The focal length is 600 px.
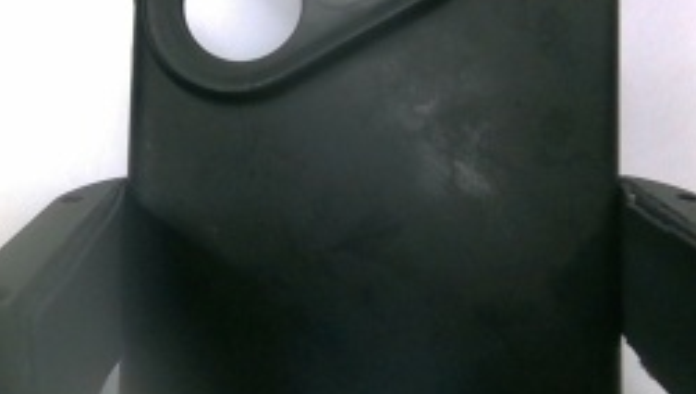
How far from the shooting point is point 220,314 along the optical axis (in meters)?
0.08

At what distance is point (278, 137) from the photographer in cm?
7.4

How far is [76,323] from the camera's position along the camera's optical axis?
69 mm

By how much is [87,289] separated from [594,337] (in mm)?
66

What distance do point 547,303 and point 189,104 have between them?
0.05m

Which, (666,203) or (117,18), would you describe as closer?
(666,203)

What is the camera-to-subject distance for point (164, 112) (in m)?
0.08

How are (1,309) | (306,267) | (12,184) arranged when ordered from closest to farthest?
(1,309)
(306,267)
(12,184)

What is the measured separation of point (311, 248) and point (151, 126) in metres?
0.03

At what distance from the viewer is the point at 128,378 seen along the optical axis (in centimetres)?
8.0

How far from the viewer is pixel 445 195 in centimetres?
7.8

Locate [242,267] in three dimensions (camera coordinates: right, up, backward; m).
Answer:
(-0.014, -0.009, -0.077)

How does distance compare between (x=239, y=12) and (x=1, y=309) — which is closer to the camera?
(x=1, y=309)

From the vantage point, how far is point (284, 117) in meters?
0.07

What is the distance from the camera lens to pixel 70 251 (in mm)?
70

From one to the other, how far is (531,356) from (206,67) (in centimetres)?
5.7

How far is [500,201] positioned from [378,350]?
2.5cm

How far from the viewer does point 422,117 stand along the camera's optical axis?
0.08 metres

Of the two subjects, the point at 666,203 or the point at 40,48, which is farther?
the point at 40,48

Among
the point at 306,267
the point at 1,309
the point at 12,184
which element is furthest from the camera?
the point at 12,184

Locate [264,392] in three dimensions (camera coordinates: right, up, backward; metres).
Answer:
(-0.011, -0.026, -0.080)

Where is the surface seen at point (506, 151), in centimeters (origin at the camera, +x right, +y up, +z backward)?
(2.0, 0.6, -7.8)
